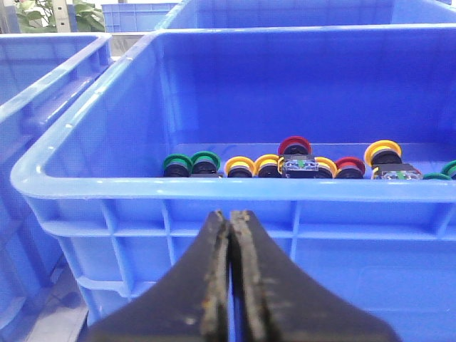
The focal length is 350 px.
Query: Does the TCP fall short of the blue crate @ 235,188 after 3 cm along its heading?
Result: yes
